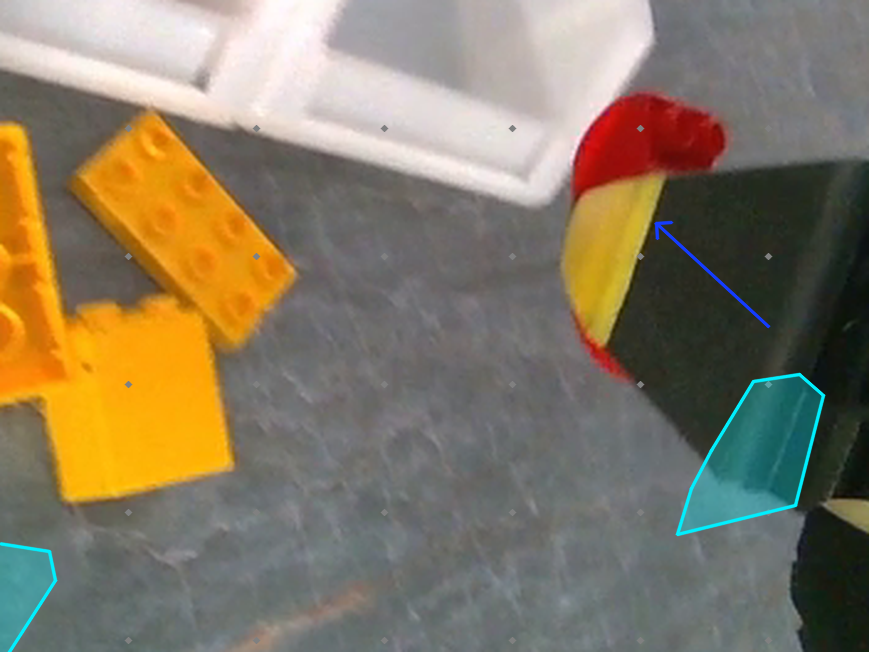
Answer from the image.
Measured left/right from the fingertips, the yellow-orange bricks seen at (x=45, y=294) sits 0.063 m to the left.
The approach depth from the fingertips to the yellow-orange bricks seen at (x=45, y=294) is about 0.124 m.
